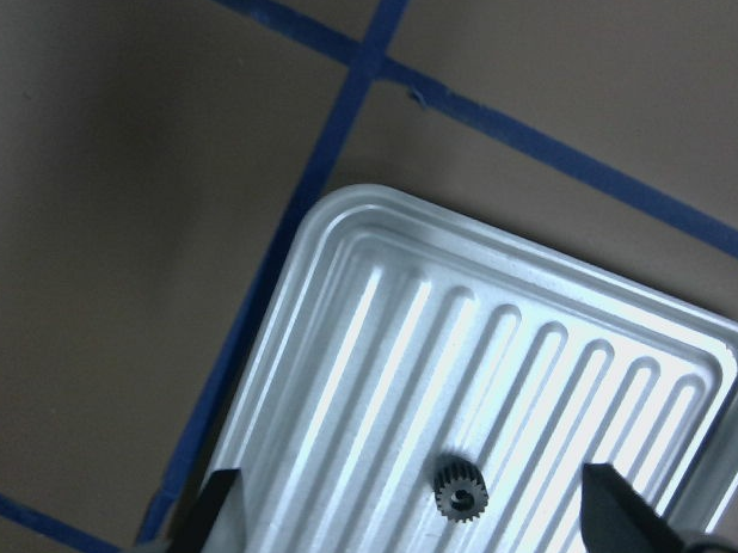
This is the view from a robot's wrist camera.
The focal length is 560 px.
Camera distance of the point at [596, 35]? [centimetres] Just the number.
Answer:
20.8
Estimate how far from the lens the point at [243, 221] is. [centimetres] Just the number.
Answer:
22.3
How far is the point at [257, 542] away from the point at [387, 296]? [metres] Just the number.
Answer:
0.124
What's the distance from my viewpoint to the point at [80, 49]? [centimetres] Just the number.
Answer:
21.4
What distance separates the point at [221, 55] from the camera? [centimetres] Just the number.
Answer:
21.2
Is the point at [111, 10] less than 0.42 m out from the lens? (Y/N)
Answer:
Y
